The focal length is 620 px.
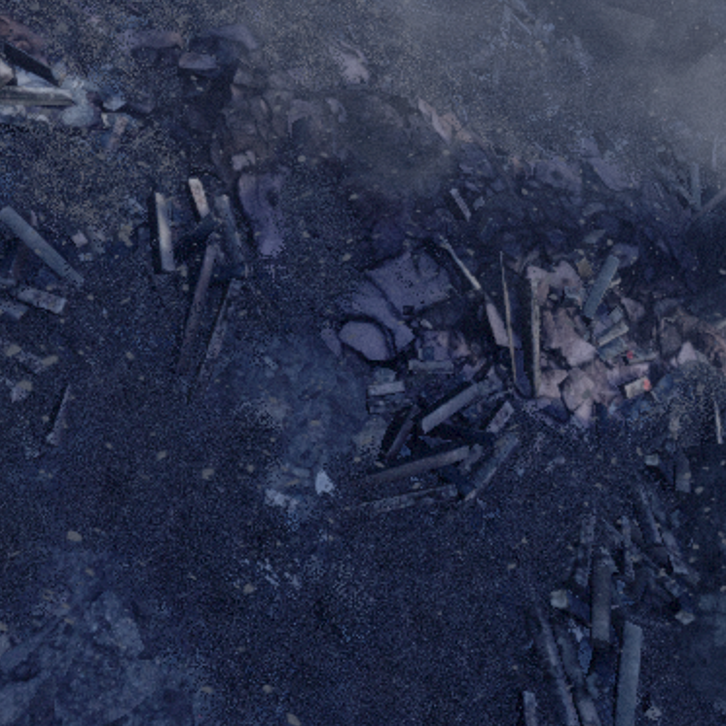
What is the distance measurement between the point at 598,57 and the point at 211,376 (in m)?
11.3

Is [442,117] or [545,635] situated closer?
[545,635]

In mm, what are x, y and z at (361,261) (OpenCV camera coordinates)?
(-67, -1451, 8812)

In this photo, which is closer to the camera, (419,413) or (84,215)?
(84,215)

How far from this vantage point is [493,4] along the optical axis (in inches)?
506

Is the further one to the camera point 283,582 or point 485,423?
point 485,423

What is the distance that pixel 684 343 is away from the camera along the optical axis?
11.6 meters

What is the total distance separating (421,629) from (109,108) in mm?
7755

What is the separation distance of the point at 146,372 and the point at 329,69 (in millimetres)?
6204

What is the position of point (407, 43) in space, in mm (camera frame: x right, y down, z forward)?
(767, -5800, 11154)

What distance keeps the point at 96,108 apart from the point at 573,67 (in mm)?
9747

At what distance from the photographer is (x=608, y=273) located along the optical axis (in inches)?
424

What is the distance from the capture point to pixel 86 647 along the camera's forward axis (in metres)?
5.93

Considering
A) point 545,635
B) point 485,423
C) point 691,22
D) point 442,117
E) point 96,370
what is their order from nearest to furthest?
1. point 96,370
2. point 545,635
3. point 485,423
4. point 442,117
5. point 691,22

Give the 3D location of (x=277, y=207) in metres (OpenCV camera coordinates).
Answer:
(-1.20, -2.14, 8.32)

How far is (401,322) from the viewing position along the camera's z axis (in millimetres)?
8839

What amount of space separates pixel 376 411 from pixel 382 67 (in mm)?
6196

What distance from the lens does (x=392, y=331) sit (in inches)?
338

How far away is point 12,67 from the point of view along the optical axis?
7495 millimetres

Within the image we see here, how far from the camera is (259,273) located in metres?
8.16

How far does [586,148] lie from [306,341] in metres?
7.62

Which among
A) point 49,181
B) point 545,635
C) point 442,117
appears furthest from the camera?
point 442,117

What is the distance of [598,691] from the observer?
297 inches
